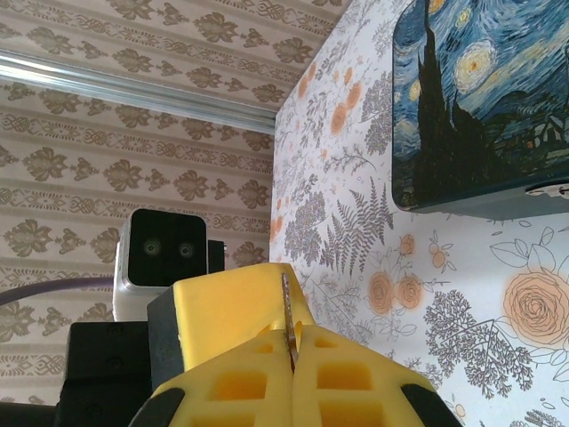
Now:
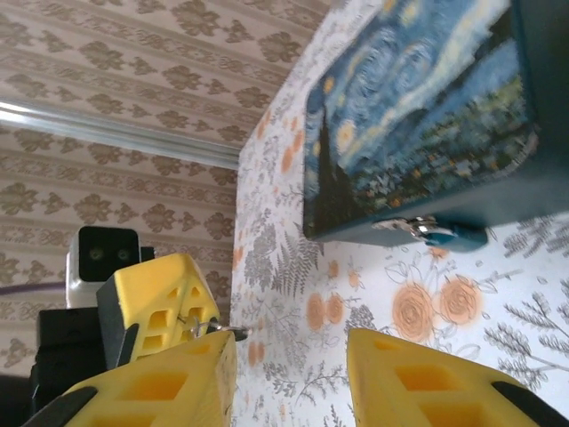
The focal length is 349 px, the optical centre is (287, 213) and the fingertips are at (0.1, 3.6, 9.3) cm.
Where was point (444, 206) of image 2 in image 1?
out of view
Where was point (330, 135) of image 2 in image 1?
[441, 69]
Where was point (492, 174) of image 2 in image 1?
out of view
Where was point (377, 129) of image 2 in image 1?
[546, 45]
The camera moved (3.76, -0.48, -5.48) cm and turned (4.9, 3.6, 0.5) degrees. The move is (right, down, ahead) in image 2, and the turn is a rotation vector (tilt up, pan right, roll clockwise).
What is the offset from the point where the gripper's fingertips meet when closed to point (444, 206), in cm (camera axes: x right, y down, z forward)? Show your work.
In image 1: out of view, so can't triangulate
Depth ≈ 15.5 cm
Right of the camera = (x − centre x) × depth ÷ focal length = (444 − 287) × 15.5 ÷ 349 = 7.0 cm
Down from the camera = (y − centre y) × depth ÷ focal length = (206 − 213) × 15.5 ÷ 349 = -0.3 cm
From the fingertips = (right, down, depth) − fingertips = (7.0, -0.3, 15.5) − (0.1, 3.6, 9.3) = (6.9, -3.9, 6.2) cm
If I closed now, would that point be between the fingertips? no
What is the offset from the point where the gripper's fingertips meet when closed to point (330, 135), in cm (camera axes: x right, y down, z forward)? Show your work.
In image 1: (441, 69)
Lens distortion: small
Without the rotation = (441, 69) rotated by (-4.9, -3.6, -0.5) degrees = (410, 105)
Shift in x = 410 − 330 = 80 px
Pixels from centre = 410 − 287 = 123 px
Depth = (focal length × move right − pixels from centre × move ahead) ÷ shift = (349 × 3.76 − 123 × (-5.48)) ÷ 80 = (1312.24 − (-674.04)) ÷ 80 = 1986.28 ÷ 80 = 24.8 cm
Right of the camera = (x − centre x) × depth ÷ focal length = (330 − 287) × 24.8 ÷ 349 = 3.1 cm
Down from the camera = (y − centre y) × depth ÷ focal length = (135 − 213) × 24.8 ÷ 349 = -5.5 cm
From the fingertips = (right, down, depth) − fingertips = (3.1, -5.5, 24.8) − (0.1, 3.6, 9.3) = (3.0, -9.1, 15.5) cm
If I closed now, would that point be between the fingertips? no
